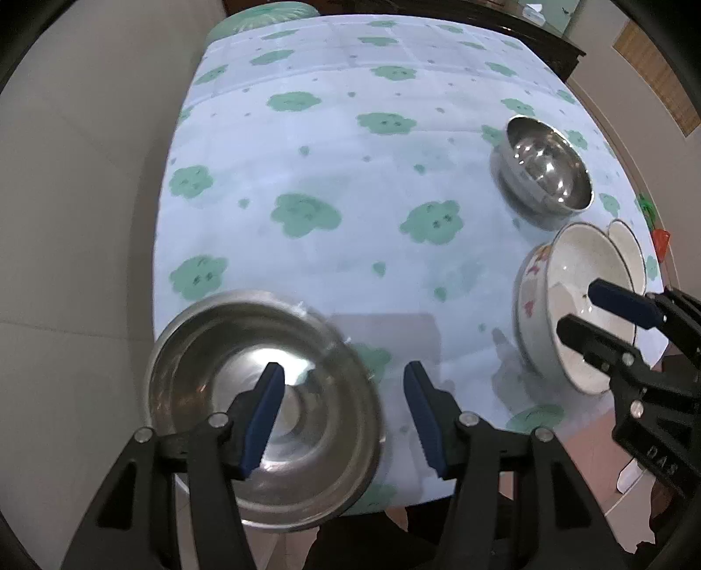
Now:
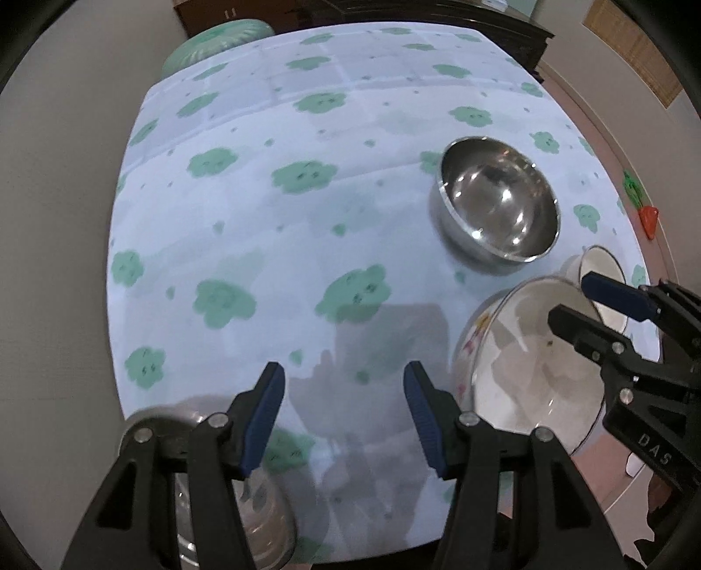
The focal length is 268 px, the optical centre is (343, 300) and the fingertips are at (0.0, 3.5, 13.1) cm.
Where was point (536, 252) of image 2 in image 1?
[578, 207]
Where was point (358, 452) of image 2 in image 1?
[433, 371]
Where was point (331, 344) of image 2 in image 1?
[413, 260]
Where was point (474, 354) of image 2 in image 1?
[540, 273]
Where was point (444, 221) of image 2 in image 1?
[505, 176]
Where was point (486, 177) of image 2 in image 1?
[537, 150]
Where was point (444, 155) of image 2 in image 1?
[507, 125]
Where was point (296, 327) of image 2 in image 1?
[380, 242]
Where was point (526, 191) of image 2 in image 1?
[566, 165]
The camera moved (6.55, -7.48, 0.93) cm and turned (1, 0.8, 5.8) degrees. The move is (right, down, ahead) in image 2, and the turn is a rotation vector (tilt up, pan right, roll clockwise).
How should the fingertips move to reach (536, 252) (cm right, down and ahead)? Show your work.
In image 1: (578, 207)
Lens distortion: too large to triangulate
Depth by eye ~ 18.1 cm
Right of the camera ~ 16.3 cm
Down from the camera ~ -4.0 cm
Offset = (right, down, depth) - fingertips = (16.3, -4.0, 18.1) - (0.0, 3.5, 13.1) = (16.3, -7.5, 5.0) cm
Between the fingers? no
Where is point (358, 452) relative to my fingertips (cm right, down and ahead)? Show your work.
In image 1: (433, 371)
Lens distortion: too large to triangulate
Depth by eye ~ 20.5 cm
Right of the camera ~ 1.3 cm
Down from the camera ~ 13.2 cm
Offset = (right, down, depth) - fingertips = (1.3, 13.2, 20.5) - (0.0, 3.5, 13.1) = (1.3, 9.7, 7.4) cm
Between the fingers? no
